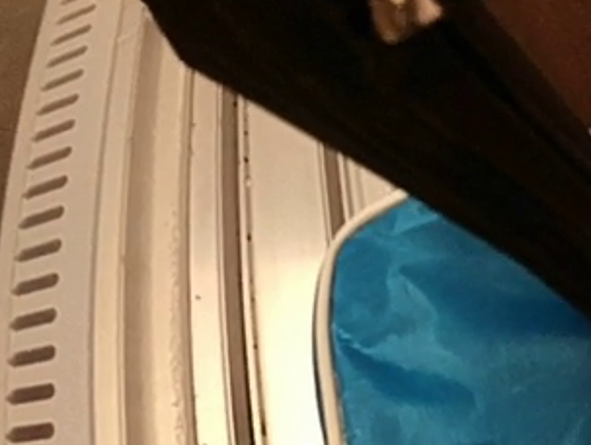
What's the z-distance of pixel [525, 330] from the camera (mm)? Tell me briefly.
Pixel [525, 330] is at a depth of 92 mm.
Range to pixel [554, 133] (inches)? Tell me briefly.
The distance between the lens and pixel [554, 133] is 2.4 in.
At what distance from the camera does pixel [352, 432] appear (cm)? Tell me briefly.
Along the camera's viewing axis, pixel [352, 432] is 9.8 cm out.
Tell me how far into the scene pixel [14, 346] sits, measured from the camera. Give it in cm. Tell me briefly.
Along the camera's viewing axis, pixel [14, 346] is 18.3 cm out.
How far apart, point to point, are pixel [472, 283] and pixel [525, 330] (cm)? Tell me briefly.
The real-world distance between pixel [472, 283] and pixel [525, 330] is approximately 1.2 cm.
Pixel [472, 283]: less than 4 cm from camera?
no
